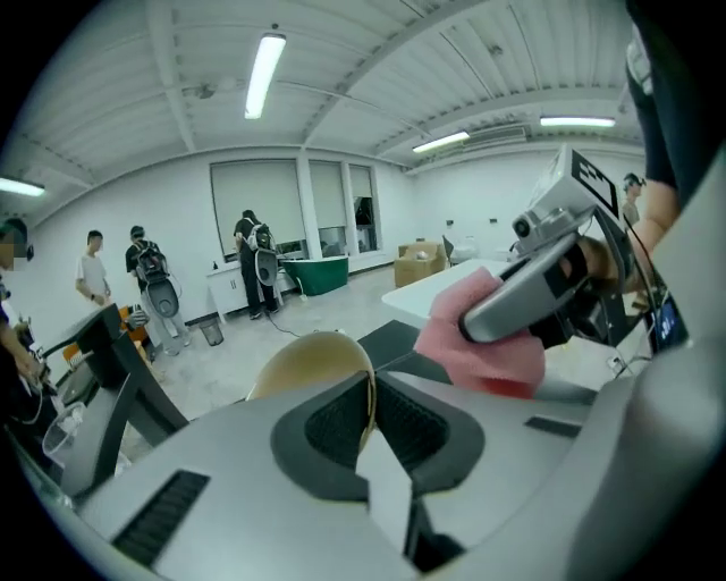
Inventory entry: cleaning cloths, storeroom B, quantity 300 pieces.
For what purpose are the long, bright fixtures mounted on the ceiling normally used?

They are normally used to illuminate a room.

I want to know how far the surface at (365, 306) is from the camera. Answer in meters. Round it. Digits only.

2.3

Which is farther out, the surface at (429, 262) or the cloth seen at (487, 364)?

surface at (429, 262)

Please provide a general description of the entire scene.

The photo shows a bright room with white walls, ceiling lights and windows with blinds, viewed through a wide-angle lens from a gripper. The gripper holds a rounded tan object, while a second hand-held device on the right holds a pink cloth. Several people stand in the background, some of them wearing backpack-like equipment.

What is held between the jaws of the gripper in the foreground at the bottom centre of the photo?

A smooth, rounded, tan object.

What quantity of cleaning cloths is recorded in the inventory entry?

The recorded quantity is 300 pieces.

